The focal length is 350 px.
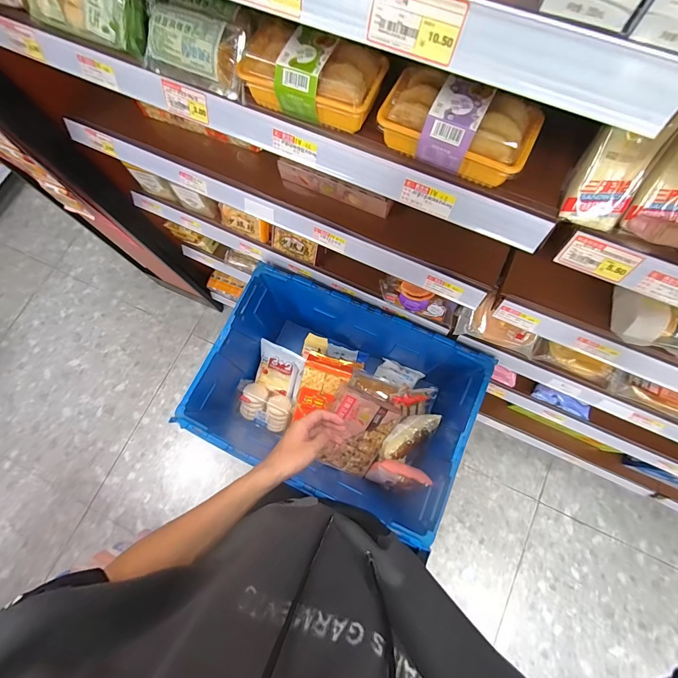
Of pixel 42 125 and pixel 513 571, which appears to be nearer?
pixel 42 125

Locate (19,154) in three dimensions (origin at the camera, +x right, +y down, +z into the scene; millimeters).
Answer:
(-671, -388, 722)

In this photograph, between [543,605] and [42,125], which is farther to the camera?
[543,605]

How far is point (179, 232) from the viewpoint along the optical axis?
3.720 feet

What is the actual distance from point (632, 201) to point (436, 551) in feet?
4.63

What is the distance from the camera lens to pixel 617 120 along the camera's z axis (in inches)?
9.50

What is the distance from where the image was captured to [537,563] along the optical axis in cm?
135.2

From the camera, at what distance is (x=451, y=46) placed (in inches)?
9.87

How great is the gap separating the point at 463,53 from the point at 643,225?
24.9 centimetres

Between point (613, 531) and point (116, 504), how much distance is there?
1.98m

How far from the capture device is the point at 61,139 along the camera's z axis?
2.543 feet

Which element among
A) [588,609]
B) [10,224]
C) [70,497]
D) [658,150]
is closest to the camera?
[658,150]

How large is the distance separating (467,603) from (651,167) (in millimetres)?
1534

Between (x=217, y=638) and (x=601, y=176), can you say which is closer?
(x=217, y=638)

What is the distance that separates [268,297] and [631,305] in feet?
2.42

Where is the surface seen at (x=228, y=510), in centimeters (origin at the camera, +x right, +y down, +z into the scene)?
(-14.9, 23.0, 47.6)

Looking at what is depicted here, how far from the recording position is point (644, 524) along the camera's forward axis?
1411 millimetres

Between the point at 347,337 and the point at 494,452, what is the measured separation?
0.87m

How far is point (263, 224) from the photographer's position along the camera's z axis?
806 mm

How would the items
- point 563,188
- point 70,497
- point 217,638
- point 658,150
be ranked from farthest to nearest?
1. point 70,497
2. point 563,188
3. point 658,150
4. point 217,638

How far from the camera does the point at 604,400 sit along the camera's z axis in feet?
2.45

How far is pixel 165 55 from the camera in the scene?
0.42m

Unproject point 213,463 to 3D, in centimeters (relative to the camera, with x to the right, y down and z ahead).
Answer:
(-53.5, 52.9, 150.4)
